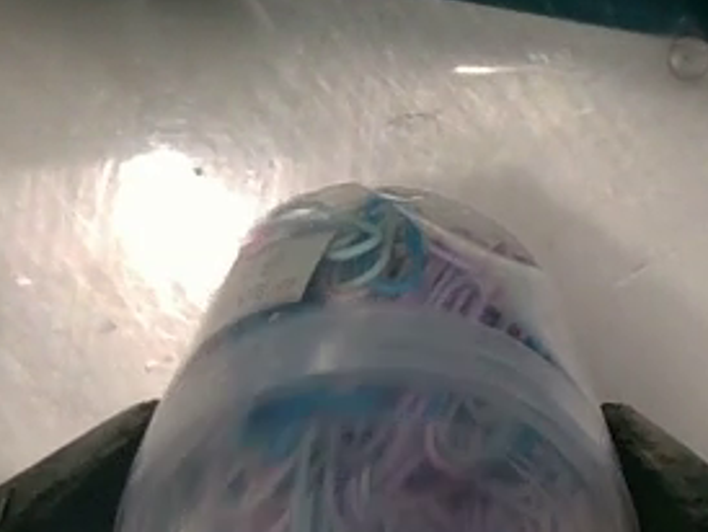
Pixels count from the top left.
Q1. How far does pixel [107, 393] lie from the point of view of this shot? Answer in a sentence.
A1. The depth is 0.200m.

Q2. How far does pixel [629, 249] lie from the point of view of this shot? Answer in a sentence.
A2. The depth is 0.186m.

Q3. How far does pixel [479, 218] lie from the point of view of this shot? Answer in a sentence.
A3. The depth is 0.185m.

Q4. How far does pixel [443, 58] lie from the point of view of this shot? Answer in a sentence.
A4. The depth is 0.187m.

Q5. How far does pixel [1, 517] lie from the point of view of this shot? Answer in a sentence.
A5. The depth is 0.100m.

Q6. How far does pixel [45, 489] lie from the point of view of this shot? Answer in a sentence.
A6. The depth is 0.108m.

